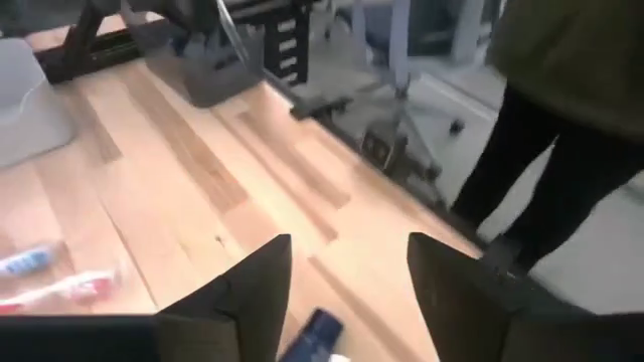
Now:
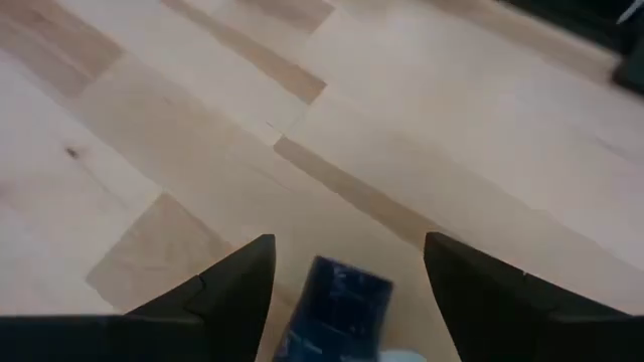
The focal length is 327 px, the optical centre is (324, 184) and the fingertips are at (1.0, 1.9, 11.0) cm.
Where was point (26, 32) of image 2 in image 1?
[209, 178]
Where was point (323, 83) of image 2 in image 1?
[338, 234]
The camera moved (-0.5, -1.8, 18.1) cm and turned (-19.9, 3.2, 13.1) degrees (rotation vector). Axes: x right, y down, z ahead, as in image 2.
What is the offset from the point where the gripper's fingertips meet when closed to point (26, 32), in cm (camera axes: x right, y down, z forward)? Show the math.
In image 1: (209, 178)
Lens distortion: small
With the camera's turn undone = (209, 178) rotated by (19.9, -3.2, -13.1) degrees = (169, 90)
Shift in x = 169 - 26 = 143 px
Pixels from centre = 169 - 324 = -155 px
Depth = (focal length × move right - pixels from centre × move ahead) / shift = (327 × (-0.5) - (-155) × 18.1) / 143 = (-163.5 - (-2805.5)) / 143 = 2642 / 143 = 18.5 cm
Right of the camera ≈ -17.0 cm
Down from the camera ≈ -8.7 cm
Offset = (right, down, depth) - fingertips = (-17.0, -8.7, 18.5) - (1.0, 1.9, 11.0) = (-18.0, -10.6, 7.5) cm
Between the fingers? no
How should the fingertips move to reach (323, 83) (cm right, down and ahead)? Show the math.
In image 1: (338, 234)
Lens distortion: small
With the camera's turn undone = (338, 234) rotated by (19.9, -3.2, -13.1) degrees = (318, 118)
Shift in y = 118 - 83 = 35 px
Pixels from centre = 118 - 184 = -66 px
Depth = (focal length × move down - pixels from centre × move ahead) / shift = (327 × (-1.8) - (-66) × 18.1) / 35 = (-588.6 - (-1194.6)) / 35 = 606 / 35 = 17.3 cm
Right of the camera = (x - centre x) × depth / focal length = (323 - 324) × 17.3 / 327 = -0.1 cm
Down from the camera = (y - centre y) × depth / focal length = (83 - 184) × 17.3 / 327 = -5.3 cm
Offset = (right, down, depth) - fingertips = (-0.1, -5.3, 17.3) - (1.0, 1.9, 11.0) = (-1.1, -7.2, 6.3) cm
Between the fingers? no
